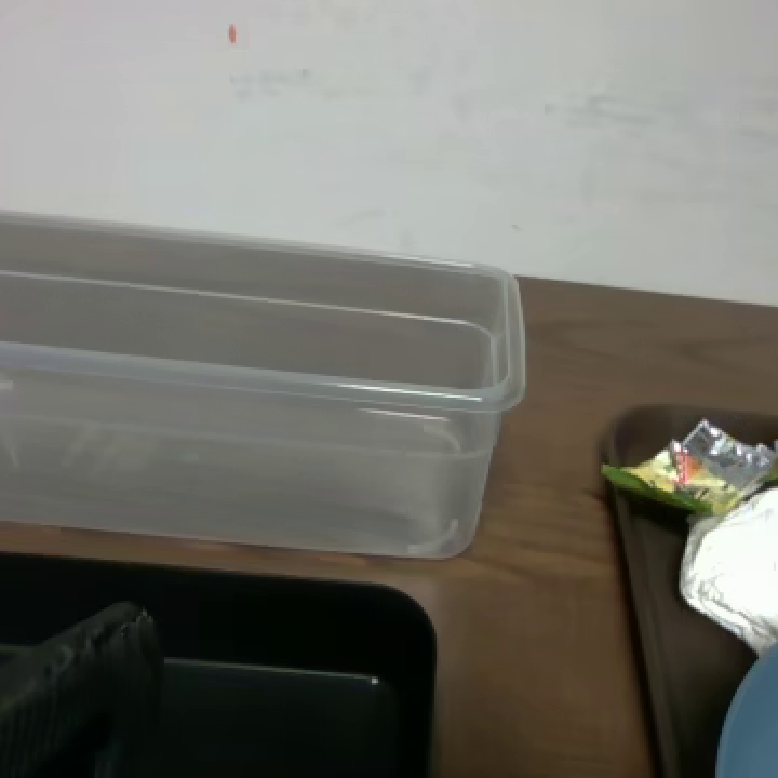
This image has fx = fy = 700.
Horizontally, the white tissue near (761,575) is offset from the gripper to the right.
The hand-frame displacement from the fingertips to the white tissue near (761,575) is 4.9 inches to the right, 5.3 inches down and 6.7 inches forward.
